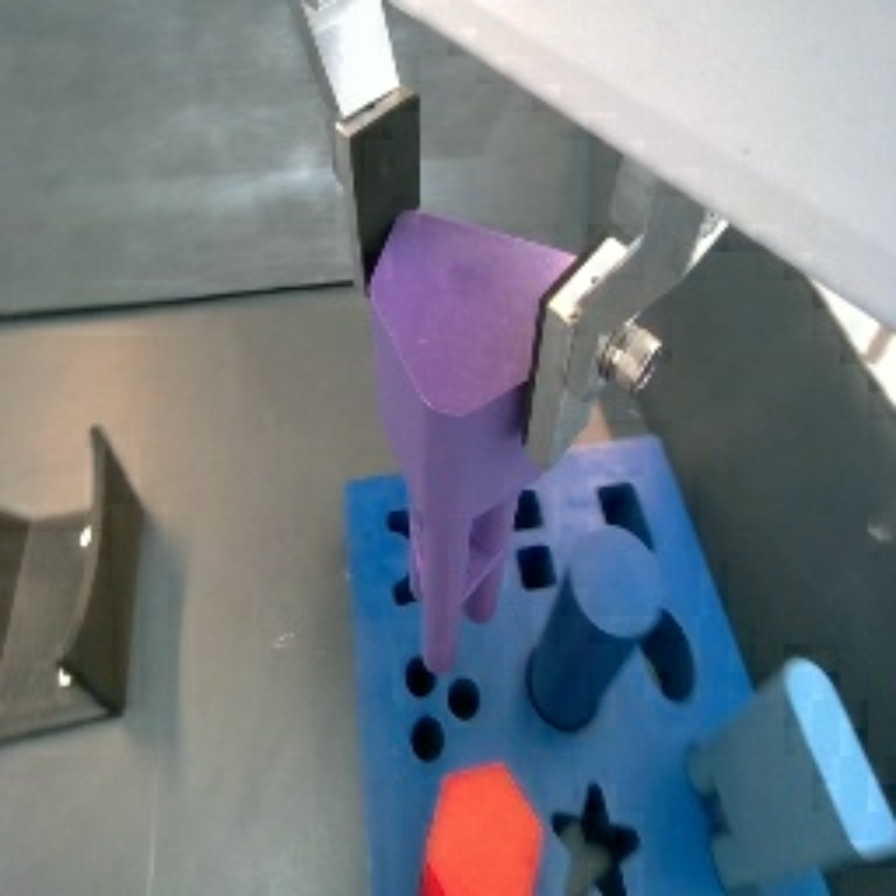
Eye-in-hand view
Moving the blue cylinder toward the blue board at (418,729): is that a move to the left or to the right in this view? left
I'm curious, is the blue cylinder narrower than 0.089 m? Yes.
Image question: is the blue board at (418,729) up or down from the blue cylinder? down
